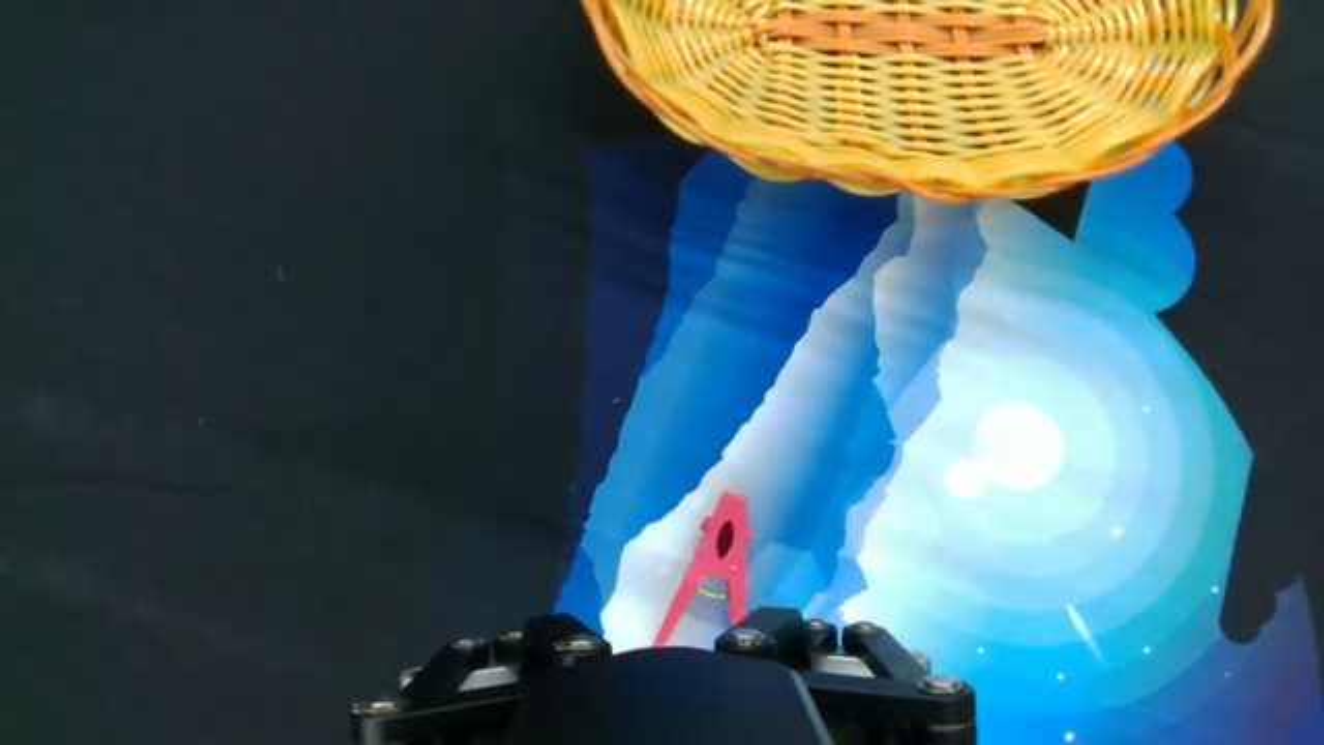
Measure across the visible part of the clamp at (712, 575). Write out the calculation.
Real size ≈ 2.0 cm
Opposite edges: (689, 566), (748, 590)
Size in pixels = √((748 - 689)² + (590 - 566)²) = 64 px
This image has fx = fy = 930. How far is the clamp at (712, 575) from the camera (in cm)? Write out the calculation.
Distance from the camera = focal length · real size / size in pixels = 930 · 2.0 / 64 = 29.1 cm
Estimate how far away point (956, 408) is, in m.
0.314
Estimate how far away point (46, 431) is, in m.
0.312
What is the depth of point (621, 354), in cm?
31.8
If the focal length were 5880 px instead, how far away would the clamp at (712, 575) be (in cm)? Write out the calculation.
Distance from the camera = focal length · real size / size in pixels = 5880 · 2.0 / 64 = 183.8 cm
